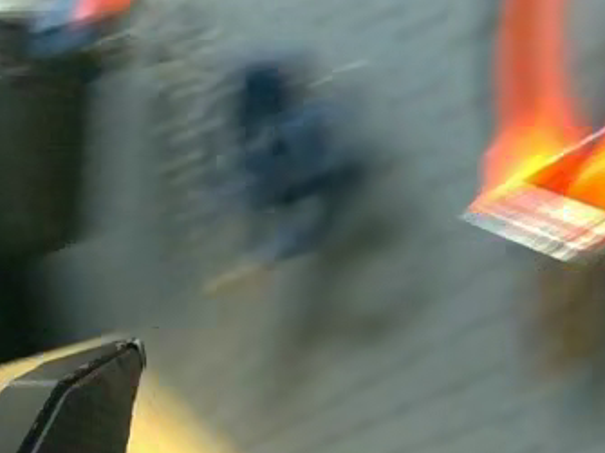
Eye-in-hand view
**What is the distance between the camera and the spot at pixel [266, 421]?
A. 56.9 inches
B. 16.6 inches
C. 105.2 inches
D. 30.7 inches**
B.

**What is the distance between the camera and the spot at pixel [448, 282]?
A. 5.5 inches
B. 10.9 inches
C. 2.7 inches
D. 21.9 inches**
B.

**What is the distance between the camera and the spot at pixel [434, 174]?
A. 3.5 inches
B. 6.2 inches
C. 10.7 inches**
C.

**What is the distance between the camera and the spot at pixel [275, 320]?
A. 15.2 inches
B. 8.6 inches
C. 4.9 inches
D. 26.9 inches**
A.

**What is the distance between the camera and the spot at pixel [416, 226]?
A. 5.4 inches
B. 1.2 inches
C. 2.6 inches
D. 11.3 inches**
D.

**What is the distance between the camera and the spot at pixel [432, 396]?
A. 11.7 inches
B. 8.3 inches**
A.

